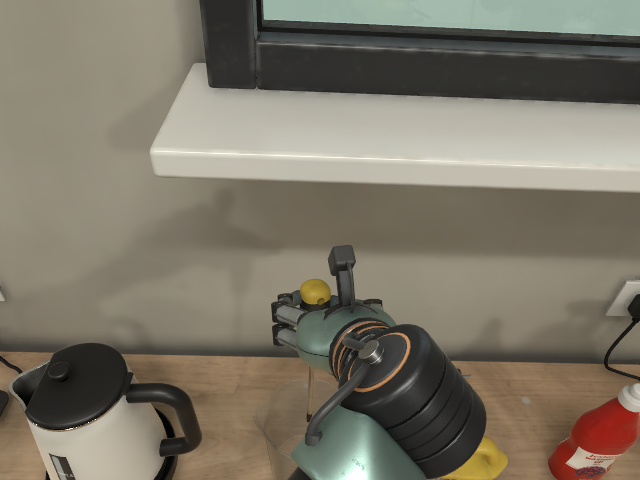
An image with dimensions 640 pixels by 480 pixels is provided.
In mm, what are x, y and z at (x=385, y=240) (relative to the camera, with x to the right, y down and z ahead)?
(99, 1, 734)

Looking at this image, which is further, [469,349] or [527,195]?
[469,349]

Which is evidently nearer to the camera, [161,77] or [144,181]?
[161,77]

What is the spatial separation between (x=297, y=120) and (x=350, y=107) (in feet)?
0.200

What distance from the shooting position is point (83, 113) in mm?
597

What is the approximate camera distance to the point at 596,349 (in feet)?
3.000

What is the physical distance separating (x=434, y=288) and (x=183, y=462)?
477mm

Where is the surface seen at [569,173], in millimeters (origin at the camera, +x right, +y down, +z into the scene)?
(217, -58, 422)

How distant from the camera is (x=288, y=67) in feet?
1.594

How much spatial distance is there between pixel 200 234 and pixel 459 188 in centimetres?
38.1

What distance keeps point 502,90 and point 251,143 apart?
0.892 feet

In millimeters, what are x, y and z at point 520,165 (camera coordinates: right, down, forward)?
(173, -64, 417)

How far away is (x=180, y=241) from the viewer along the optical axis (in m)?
0.733

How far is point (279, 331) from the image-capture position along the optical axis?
1.544ft

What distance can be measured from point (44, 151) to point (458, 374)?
0.590 m

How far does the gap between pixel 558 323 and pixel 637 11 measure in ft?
1.739

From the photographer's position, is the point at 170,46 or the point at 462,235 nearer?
the point at 170,46

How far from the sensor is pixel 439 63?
19.07 inches

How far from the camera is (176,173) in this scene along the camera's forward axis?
16.50 inches

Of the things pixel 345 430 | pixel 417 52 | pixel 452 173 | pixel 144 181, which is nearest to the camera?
pixel 345 430

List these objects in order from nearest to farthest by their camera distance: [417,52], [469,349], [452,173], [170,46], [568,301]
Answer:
[452,173] < [417,52] < [170,46] < [568,301] < [469,349]

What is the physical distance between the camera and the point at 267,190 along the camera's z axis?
26.51 inches

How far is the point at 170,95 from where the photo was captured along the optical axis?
58.3 cm
